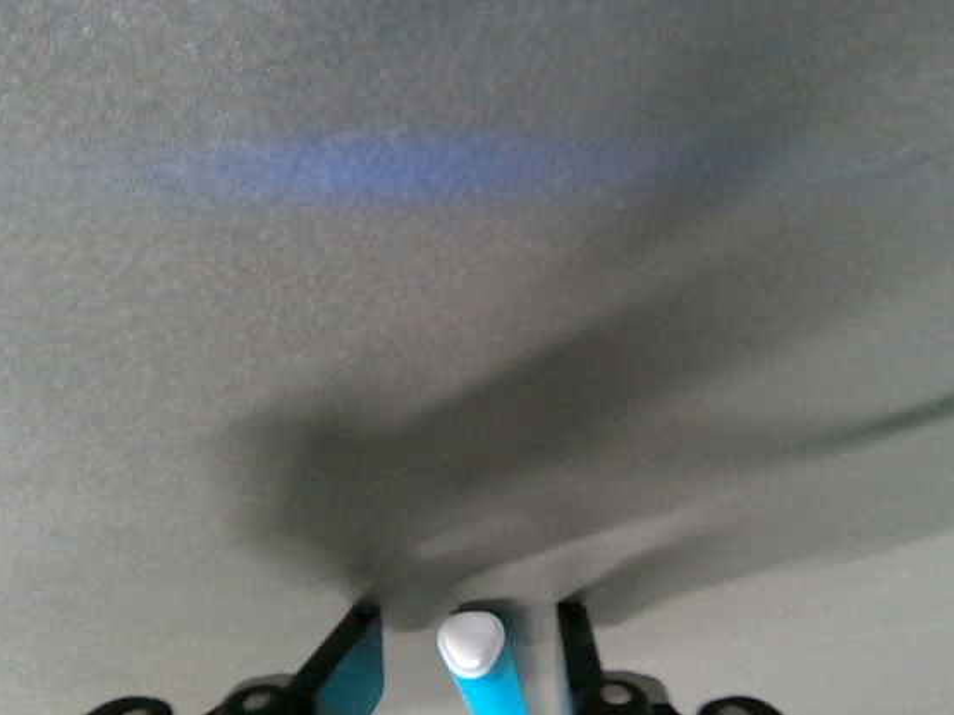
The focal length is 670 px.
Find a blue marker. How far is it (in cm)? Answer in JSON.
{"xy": [473, 643], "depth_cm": 14.2}
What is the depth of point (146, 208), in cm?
7.0
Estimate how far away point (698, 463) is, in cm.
11.1
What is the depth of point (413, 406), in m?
0.10
